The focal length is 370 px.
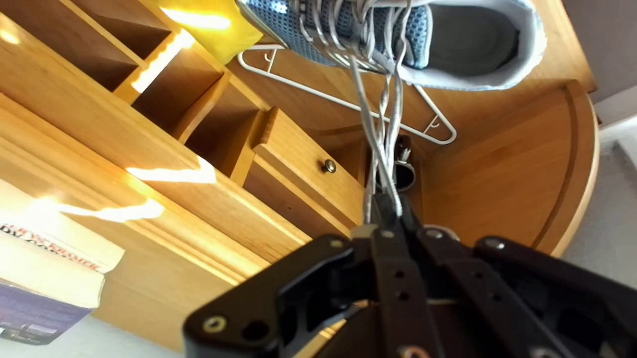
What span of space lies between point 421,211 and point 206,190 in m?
0.42

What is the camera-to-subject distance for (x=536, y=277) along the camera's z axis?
10.6 centimetres

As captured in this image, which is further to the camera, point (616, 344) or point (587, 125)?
point (587, 125)

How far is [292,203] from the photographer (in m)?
0.50

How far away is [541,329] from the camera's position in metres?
0.07

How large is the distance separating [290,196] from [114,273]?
22.5cm

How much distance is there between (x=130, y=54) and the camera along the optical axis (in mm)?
372

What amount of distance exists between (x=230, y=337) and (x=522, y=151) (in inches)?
23.03

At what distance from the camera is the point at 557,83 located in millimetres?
584

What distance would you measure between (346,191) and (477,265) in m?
0.46

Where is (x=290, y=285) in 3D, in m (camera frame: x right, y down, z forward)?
(-0.008, 0.029, 0.098)

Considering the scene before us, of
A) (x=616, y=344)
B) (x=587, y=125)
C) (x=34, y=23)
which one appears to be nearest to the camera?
(x=616, y=344)

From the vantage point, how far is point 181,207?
308 millimetres

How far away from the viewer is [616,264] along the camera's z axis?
0.52m

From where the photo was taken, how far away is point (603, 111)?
0.61m

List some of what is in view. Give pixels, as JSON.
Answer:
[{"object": "white laces", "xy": [396, 102]}, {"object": "insole", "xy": [471, 42]}]

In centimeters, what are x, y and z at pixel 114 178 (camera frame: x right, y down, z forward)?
(-15.0, -0.1, 26.6)

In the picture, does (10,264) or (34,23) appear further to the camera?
(34,23)
